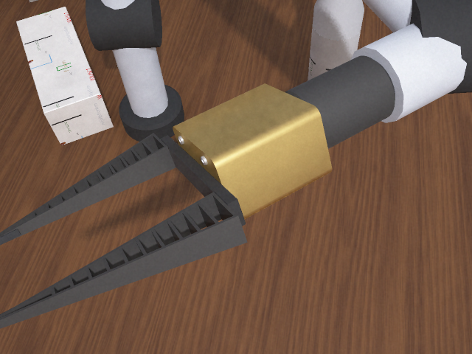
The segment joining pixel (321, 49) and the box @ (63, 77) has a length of 34.0 cm.
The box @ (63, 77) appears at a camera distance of 67.6 cm.
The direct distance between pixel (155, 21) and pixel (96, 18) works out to 6.1 cm.
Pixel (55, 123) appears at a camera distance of 66.1 cm.
